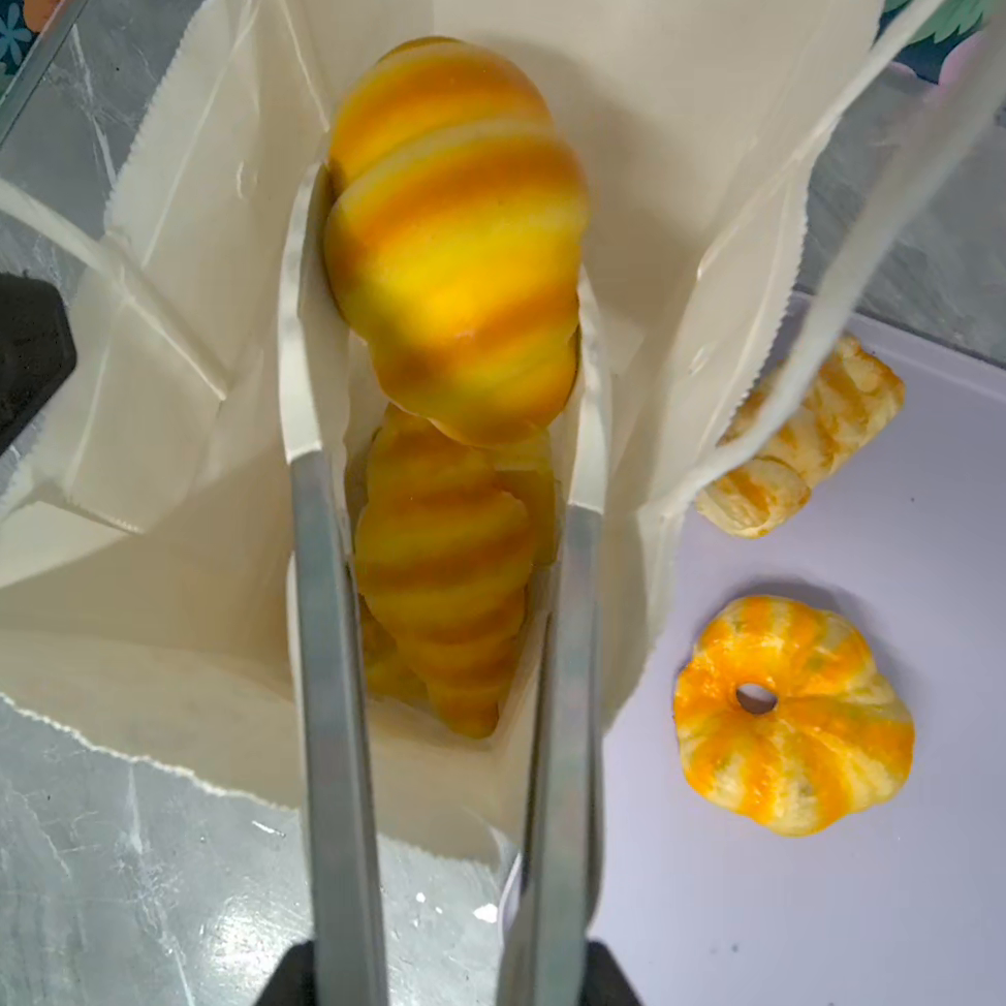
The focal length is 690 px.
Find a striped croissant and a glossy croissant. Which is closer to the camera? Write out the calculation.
Striped croissant: at (854, 401), depth ≈ 34.6 cm
Glossy croissant: at (462, 194), depth ≈ 13.8 cm
Comparison: 13.8 < 34.6
Closer: glossy croissant
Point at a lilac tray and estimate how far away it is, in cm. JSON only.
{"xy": [861, 973], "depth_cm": 34.6}
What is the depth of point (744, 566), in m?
0.381
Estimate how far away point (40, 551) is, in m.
0.138
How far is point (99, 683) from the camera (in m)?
0.137
